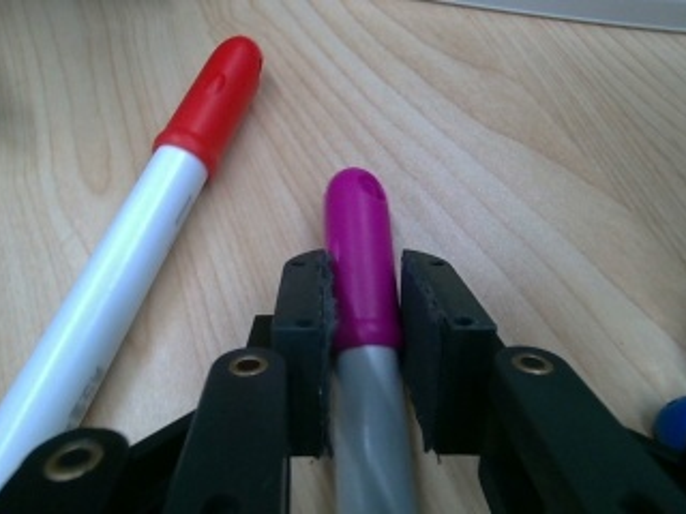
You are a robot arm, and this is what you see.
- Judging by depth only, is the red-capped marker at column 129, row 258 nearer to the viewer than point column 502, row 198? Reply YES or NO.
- YES
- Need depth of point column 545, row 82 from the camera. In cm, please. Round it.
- 16 centimetres
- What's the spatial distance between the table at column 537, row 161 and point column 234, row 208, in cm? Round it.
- 9 centimetres
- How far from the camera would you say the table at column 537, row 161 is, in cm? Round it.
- 14 centimetres
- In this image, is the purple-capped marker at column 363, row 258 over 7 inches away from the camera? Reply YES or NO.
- NO
